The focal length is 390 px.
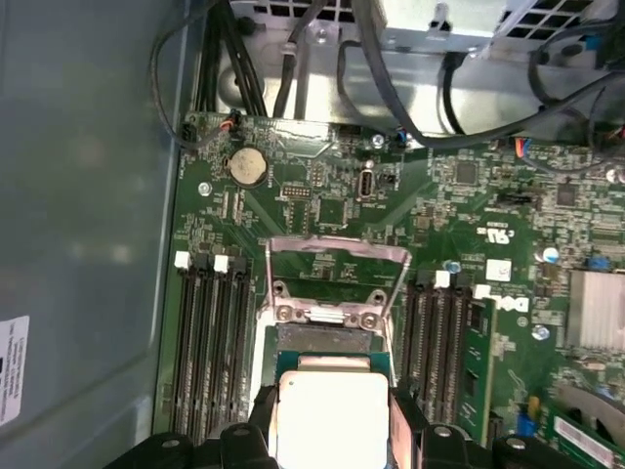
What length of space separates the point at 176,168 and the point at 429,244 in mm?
150

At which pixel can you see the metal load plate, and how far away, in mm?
[337,265], 217 mm

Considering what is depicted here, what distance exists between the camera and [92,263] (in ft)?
0.478

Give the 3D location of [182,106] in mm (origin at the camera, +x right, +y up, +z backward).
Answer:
(-73, 76, -219)

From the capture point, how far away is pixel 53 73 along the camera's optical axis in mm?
111

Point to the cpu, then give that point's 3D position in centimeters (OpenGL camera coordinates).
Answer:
(331, 405), at (0.8, -6.4, -15.0)

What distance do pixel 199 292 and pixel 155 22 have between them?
0.445ft

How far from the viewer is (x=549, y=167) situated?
219mm

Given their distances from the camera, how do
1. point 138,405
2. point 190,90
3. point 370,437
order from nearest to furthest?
point 370,437 → point 138,405 → point 190,90

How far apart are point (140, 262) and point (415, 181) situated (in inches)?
6.01

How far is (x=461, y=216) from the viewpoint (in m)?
0.219

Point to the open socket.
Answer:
[322,337]

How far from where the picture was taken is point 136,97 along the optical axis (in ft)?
0.549

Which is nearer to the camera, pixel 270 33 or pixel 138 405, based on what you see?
pixel 138 405

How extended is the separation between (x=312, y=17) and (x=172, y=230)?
0.145m

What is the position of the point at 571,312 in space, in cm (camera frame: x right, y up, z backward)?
(14.5, -4.0, -21.3)

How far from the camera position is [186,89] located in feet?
0.729

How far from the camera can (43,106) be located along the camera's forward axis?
108 mm

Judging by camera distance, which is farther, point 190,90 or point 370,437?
point 190,90

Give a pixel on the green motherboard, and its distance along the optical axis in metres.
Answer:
(439,195), 0.220 metres

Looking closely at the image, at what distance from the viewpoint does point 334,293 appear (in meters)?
0.218
